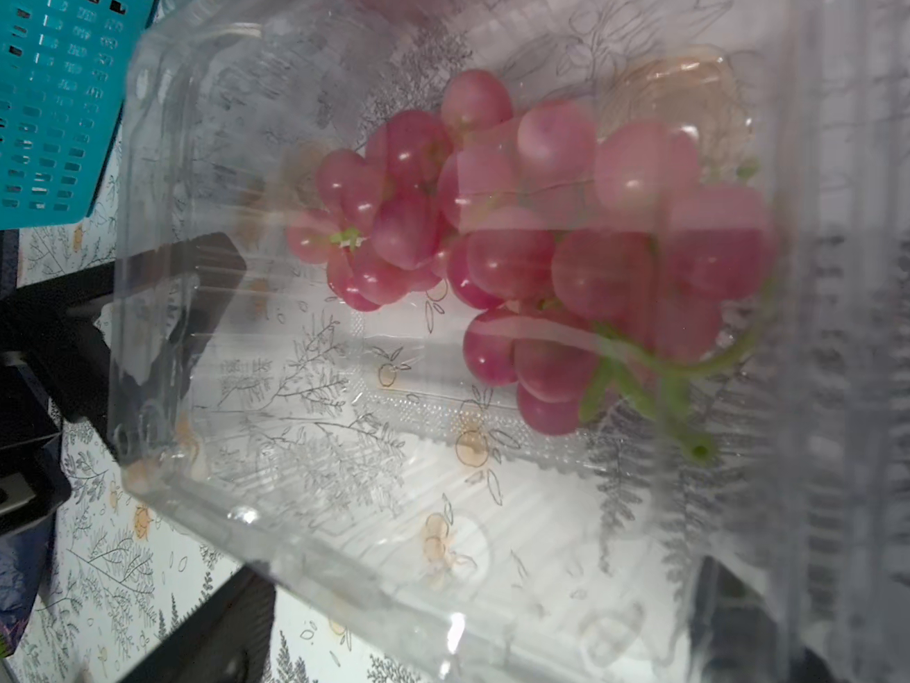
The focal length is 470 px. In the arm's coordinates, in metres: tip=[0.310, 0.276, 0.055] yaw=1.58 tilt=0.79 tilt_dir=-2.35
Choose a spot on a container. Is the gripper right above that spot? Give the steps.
Container: pixel (505, 549)
Going straight down, the gripper lands at: (566, 523)
Offset right in the image ≈ -0.020 m
Offset up in the image ≈ -0.011 m
Image right, in the arm's axes = (cos(yaw), sin(yaw)) = (cos(1.58), sin(1.58)) = (-0.009, 1.000)
Image up, in the arm's axes = (-sin(yaw), cos(yaw)) = (-1.000, -0.009)
Move = offset right × image right + offset up × image up = -0.020 × (-0.009, 1.000) + (-0.011) × (-1.000, -0.009) = (0.011, -0.020) m
New position = tip + move = (0.310, 0.276) + (0.011, -0.020) = (0.321, 0.256) m
Distance to move = √(0.011² + (-0.020)²) = 0.023 m
Lined up (within 0.02 m)? 0.023 ≥ 0.02, so no
